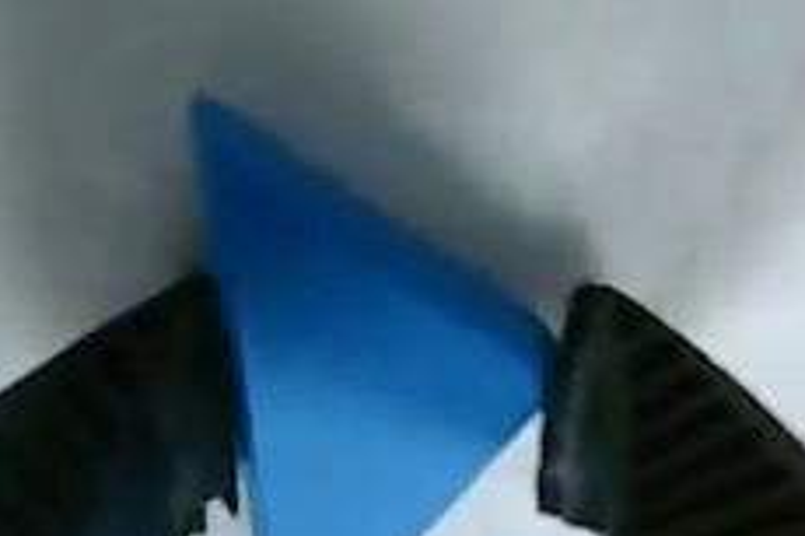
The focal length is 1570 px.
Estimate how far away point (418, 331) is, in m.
0.109
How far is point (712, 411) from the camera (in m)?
0.105
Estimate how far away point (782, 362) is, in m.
0.127
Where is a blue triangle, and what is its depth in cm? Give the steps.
Location: (341, 401)
Edges: (238, 390), (552, 340)
Size in pixels = √((552 − 238)² + (390 − 340)²) = 318 px
True size ≈ 2.3 cm
Distance = focal length × true size ÷ size in pixels = 1570 × 2.3 ÷ 318 = 11.4 cm
